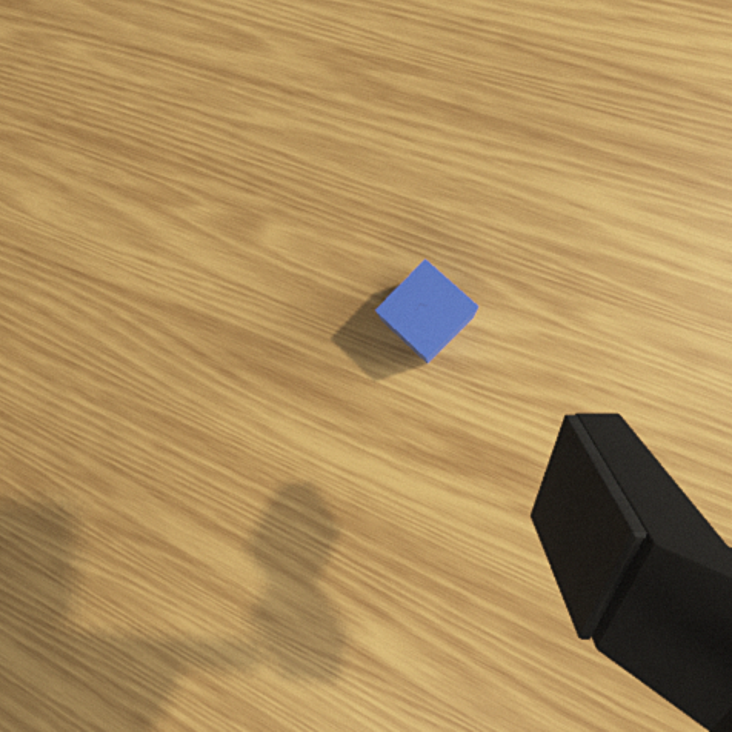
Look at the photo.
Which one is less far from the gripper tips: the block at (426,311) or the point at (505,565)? the block at (426,311)
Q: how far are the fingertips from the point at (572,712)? 5.2 inches
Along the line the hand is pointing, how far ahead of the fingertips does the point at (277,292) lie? 3.8 inches
